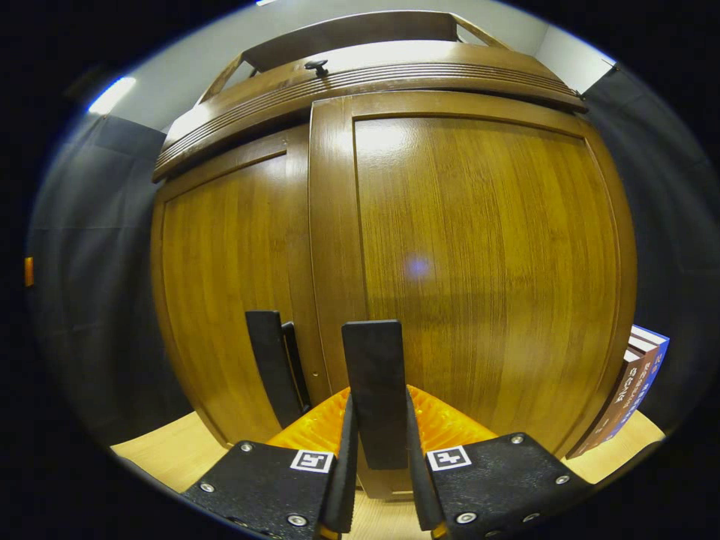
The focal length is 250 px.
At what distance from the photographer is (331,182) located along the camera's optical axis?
0.183 meters

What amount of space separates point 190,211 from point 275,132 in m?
0.164

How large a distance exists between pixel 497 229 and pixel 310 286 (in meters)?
0.174

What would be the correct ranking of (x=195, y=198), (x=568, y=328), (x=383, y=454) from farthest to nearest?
(x=195, y=198) → (x=568, y=328) → (x=383, y=454)

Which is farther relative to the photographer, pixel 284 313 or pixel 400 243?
pixel 284 313

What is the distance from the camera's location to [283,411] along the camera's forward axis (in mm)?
180

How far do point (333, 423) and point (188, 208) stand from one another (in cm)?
33.1

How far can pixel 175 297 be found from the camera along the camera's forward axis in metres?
0.278

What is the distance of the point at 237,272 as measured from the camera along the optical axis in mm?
255

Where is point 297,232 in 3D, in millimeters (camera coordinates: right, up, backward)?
(-59, 40, -220)

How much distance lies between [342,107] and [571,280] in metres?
0.293

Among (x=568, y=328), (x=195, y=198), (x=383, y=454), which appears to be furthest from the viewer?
(x=195, y=198)

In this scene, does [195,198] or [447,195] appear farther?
[195,198]

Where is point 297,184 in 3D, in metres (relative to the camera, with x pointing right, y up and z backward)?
(-0.063, 0.097, -0.222)

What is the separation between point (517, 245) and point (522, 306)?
2.40 inches

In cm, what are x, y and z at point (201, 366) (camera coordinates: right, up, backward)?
(-24.4, -16.3, -28.0)

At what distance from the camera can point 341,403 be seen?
121 millimetres

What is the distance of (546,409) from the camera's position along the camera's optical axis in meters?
0.170

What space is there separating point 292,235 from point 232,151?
0.168 meters

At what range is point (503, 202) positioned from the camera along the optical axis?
6.83 inches

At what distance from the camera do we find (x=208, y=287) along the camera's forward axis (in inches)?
10.45

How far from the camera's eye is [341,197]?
18.2cm

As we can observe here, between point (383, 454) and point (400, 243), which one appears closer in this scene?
point (383, 454)
